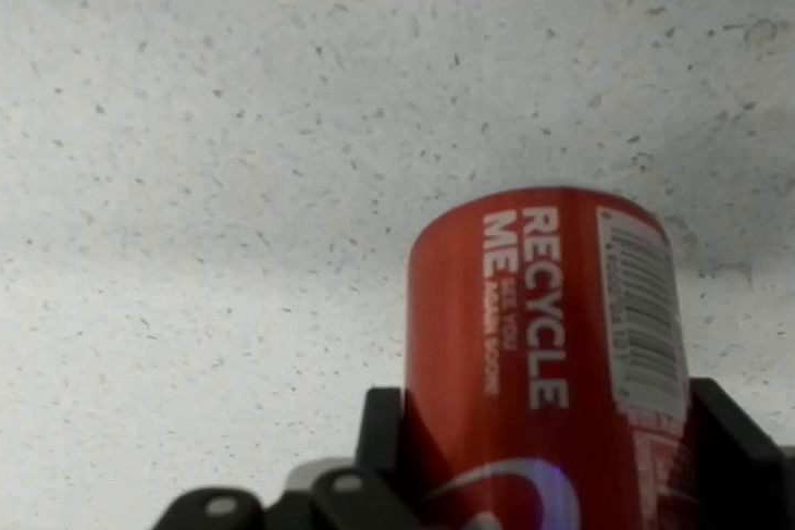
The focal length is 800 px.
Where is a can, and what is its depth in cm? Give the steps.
Pixel: (547, 390)
Edge pixels: (404, 405), (688, 386)
Span in pixels = sqrt((688 - 404)^2 + (405 - 386)^2) = 285 px
Physical span ≈ 5.1 cm
Depth = focal length * physical span / span in pixels = 800 * 5.1 / 285 = 14.3 cm
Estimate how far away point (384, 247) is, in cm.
25.2
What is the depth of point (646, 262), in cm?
15.0
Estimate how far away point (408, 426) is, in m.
0.148
